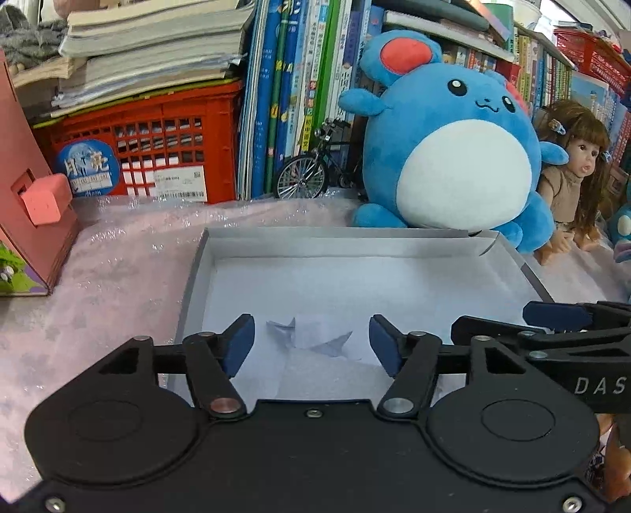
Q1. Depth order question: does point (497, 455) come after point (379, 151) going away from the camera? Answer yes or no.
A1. No

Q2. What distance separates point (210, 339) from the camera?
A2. About 0.094m

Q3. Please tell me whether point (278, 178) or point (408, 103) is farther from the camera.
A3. Point (278, 178)

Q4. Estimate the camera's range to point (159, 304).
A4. About 0.202m

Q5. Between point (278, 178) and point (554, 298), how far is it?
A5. About 0.354m

